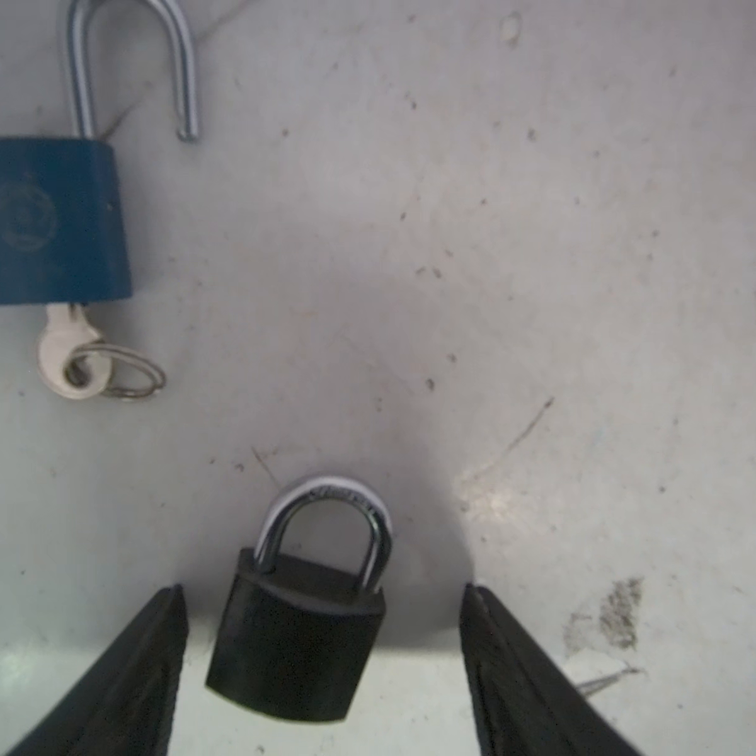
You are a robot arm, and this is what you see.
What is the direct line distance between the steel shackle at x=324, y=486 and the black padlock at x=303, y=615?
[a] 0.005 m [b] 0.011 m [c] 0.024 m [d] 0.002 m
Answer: [c] 0.024 m
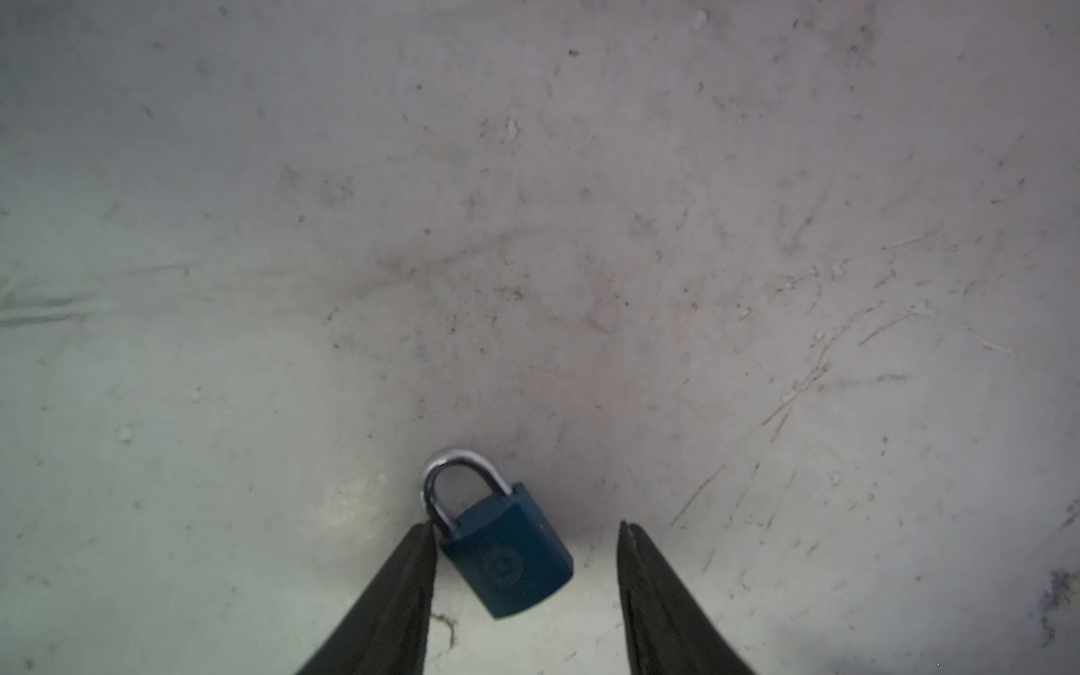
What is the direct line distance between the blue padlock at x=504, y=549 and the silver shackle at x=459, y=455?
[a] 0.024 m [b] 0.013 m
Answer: [a] 0.024 m
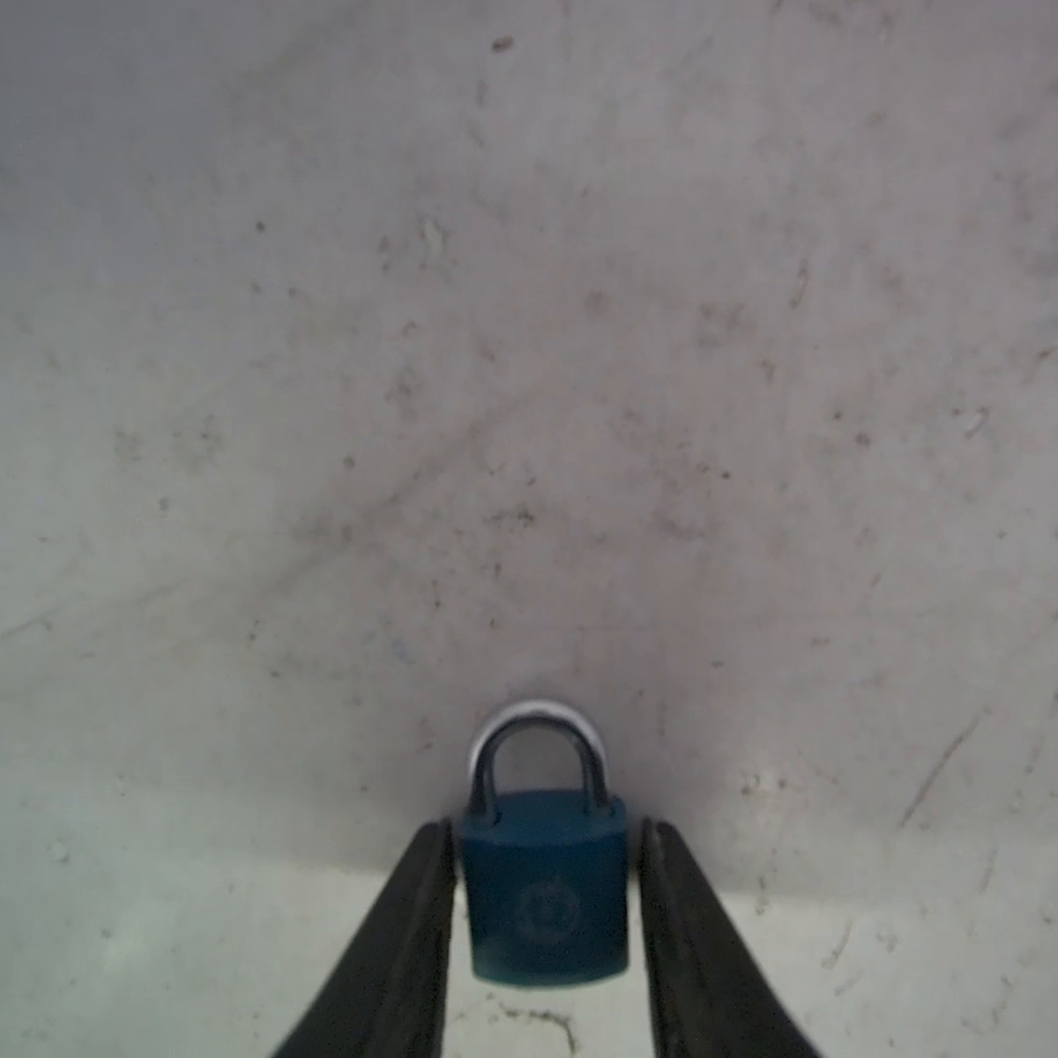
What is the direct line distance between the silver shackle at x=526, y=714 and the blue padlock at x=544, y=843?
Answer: 0.017 m.
